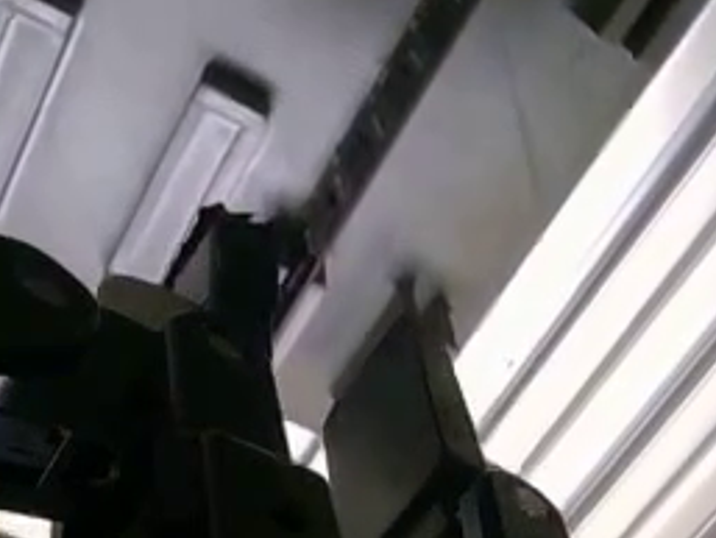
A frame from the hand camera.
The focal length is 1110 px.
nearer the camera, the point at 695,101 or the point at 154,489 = point at 154,489
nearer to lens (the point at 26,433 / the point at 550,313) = point at 26,433
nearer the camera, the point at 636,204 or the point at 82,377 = point at 82,377
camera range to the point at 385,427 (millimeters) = 138
